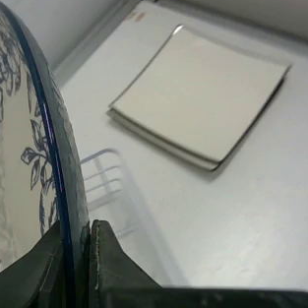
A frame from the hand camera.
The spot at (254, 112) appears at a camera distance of 65.5 cm.
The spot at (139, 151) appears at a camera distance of 62.9 cm.
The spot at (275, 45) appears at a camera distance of 72.6 cm.
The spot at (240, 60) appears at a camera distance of 71.1 cm.
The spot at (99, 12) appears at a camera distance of 79.7 cm.
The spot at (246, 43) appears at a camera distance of 73.3 cm.
